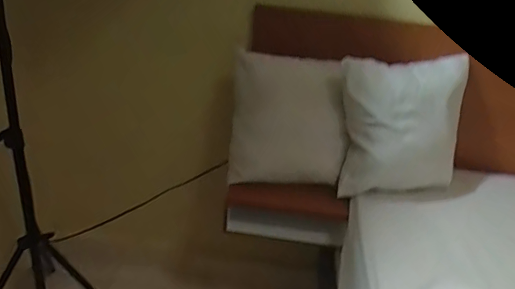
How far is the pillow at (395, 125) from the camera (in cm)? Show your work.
Edge pixels: (403, 63), (403, 190)
Real size ≈ 30.3 cm
Apparent size = 190 - 63 = 127 px
Focal length ≈ 430 px
Distance = focal length · real size / apparent size = 430 · 30.3 / 127 = 102.6 cm
